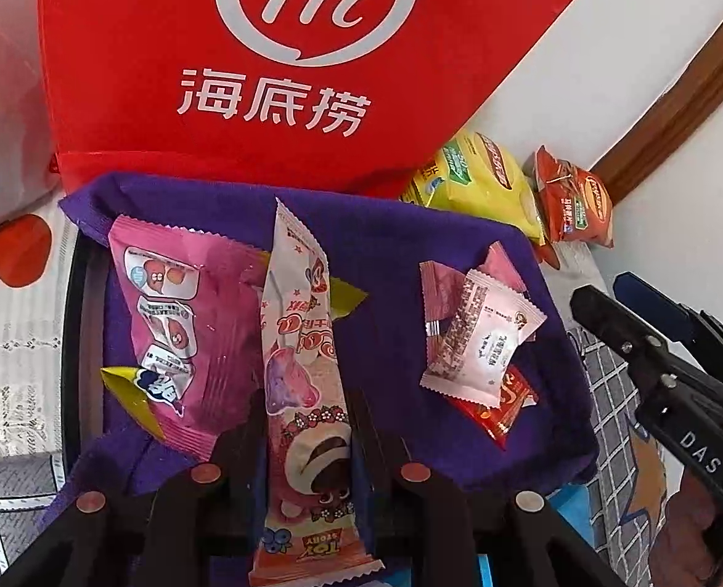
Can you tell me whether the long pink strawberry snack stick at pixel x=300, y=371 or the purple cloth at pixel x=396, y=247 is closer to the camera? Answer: The nearer one is the long pink strawberry snack stick.
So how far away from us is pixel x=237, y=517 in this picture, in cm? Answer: Pixel x=237, y=517 sits about 6.5cm away.
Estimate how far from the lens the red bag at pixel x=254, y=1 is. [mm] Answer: It's 114mm away.
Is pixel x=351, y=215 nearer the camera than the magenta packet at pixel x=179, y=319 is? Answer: No.
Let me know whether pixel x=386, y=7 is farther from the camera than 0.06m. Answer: Yes.
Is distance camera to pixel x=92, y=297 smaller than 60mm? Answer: No.
